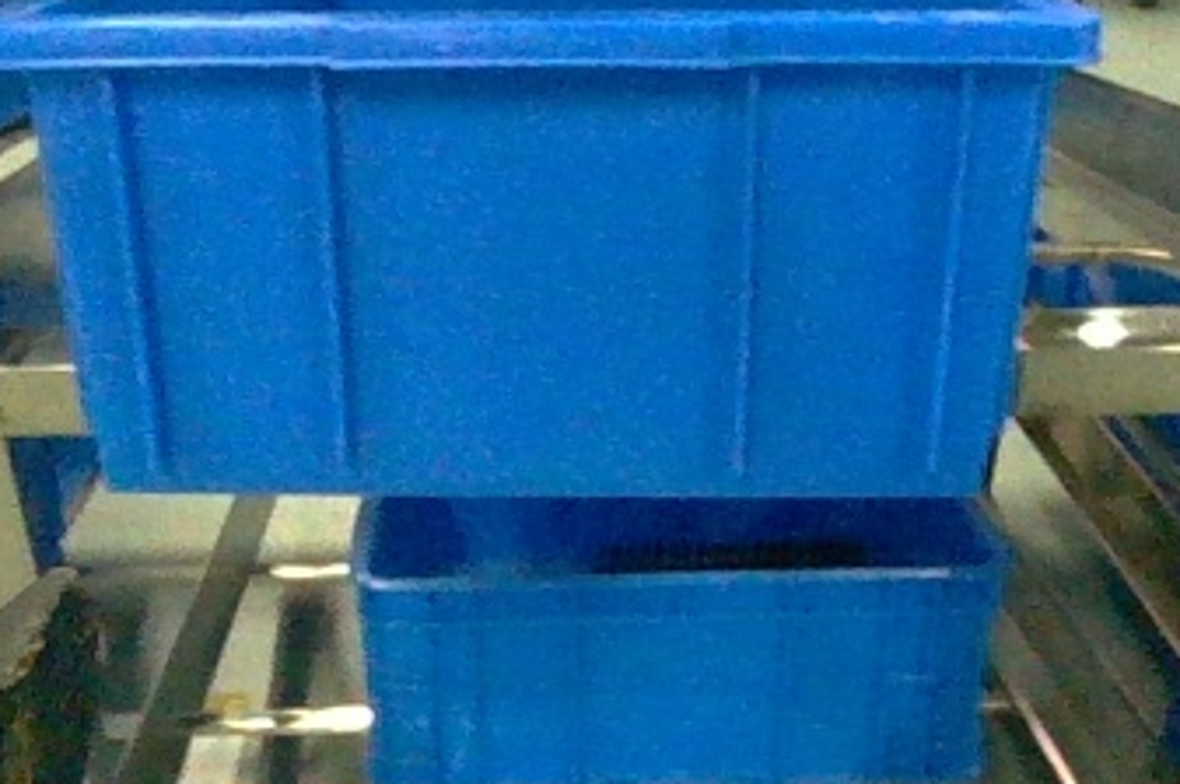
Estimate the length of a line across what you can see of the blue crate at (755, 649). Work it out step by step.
Real size ≈ 40.2 cm
Edge pixels: (365, 646), (985, 651)
Size in the image = √((985 - 365)² + (651 - 646)²) = 620 px
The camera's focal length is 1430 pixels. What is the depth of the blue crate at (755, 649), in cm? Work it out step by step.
Distance from the camera = focal length × real size / size in the image = 1430 × 40.2 / 620 = 92.7 cm
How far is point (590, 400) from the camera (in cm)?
48.9
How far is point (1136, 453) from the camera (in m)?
1.260
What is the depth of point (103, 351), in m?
0.485
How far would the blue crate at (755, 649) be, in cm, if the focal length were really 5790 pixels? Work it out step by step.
Distance from the camera = focal length × real size / size in the image = 5790 × 40.2 / 620 = 375.4 cm
